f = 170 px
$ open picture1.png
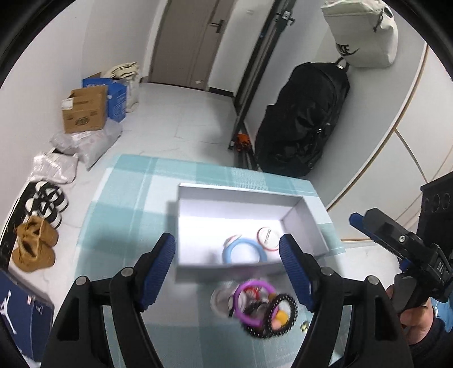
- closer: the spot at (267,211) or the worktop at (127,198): The worktop at (127,198)
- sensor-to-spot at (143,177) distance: 10 in
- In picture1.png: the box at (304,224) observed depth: 9 in
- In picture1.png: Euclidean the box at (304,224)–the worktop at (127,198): 10 in
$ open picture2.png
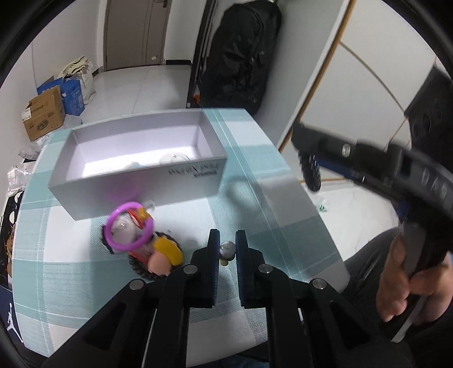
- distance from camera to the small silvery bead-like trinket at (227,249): 5 in
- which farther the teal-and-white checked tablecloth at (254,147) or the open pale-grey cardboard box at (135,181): The teal-and-white checked tablecloth
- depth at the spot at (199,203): 8 in
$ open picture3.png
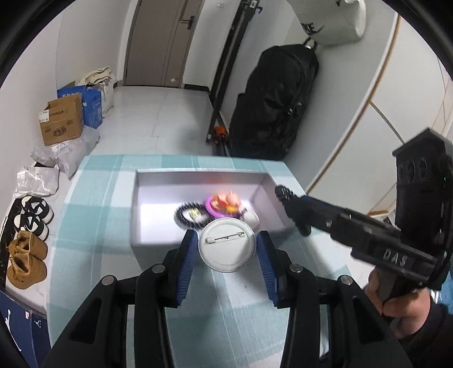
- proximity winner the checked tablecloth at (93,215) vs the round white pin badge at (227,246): The round white pin badge
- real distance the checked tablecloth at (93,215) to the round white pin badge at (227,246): 7 in
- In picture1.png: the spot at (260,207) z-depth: 10 in
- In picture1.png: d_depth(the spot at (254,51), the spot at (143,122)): 15 in
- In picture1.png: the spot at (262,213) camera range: 10 in
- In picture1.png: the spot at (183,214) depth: 9 in
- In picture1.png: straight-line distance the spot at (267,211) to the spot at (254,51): 84 in
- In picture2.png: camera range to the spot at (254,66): 15 in
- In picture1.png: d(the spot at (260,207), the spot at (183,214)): 4 in
